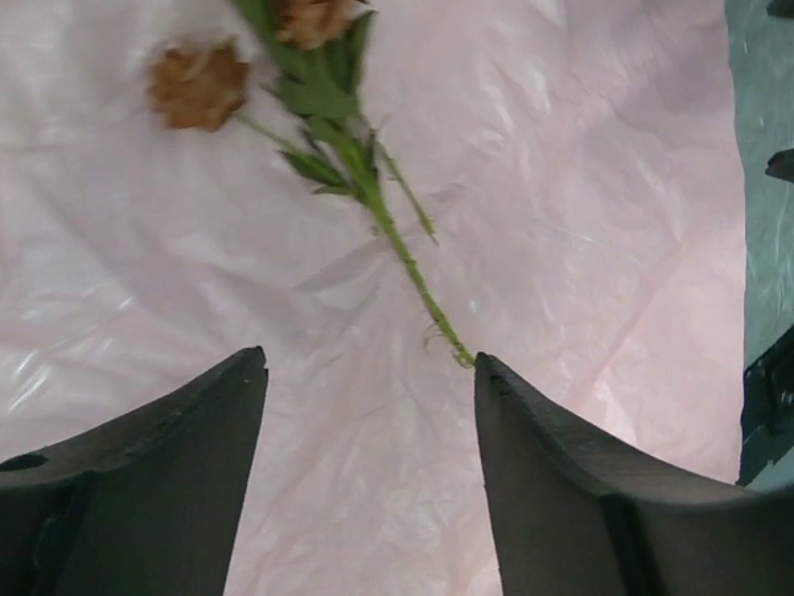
Does shifting the gripper rightward move it toward the pink paper @ (135, 247)?
A. Yes
B. No
B
what's the camera-frame offset from the rust rose @ (197, 75) to the pink paper @ (135, 247) (left/right, up/down, forward/back)?
A. 41mm right; 77mm down; 28mm forward
B. 41mm left; 77mm up; 28mm forward
C. 41mm right; 77mm up; 28mm forward
D. 41mm left; 77mm down; 28mm forward
D
